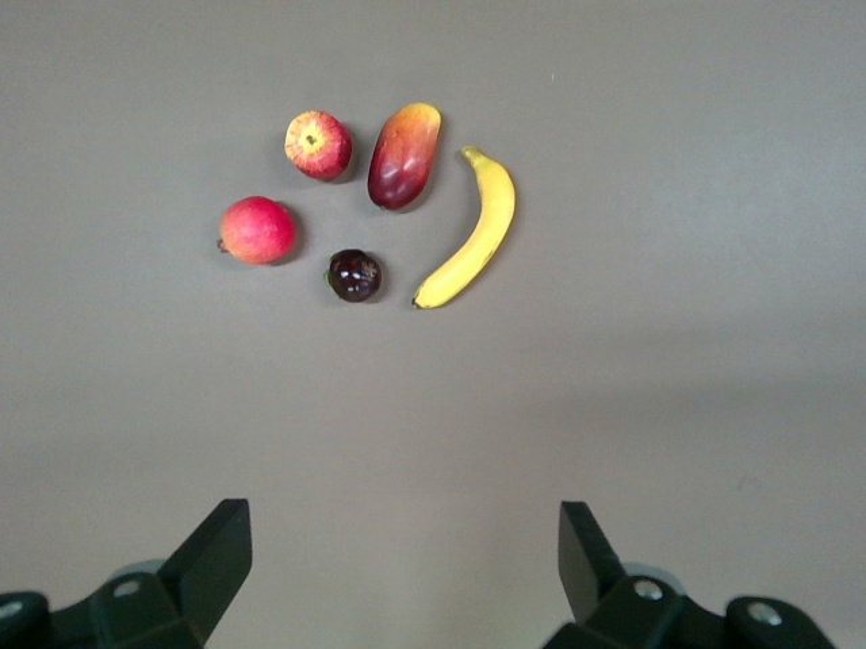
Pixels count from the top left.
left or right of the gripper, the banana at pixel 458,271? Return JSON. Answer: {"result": "right"}
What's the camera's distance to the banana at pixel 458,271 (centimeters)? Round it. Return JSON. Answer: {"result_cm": 59}
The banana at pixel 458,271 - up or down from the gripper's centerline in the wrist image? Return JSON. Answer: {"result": "up"}
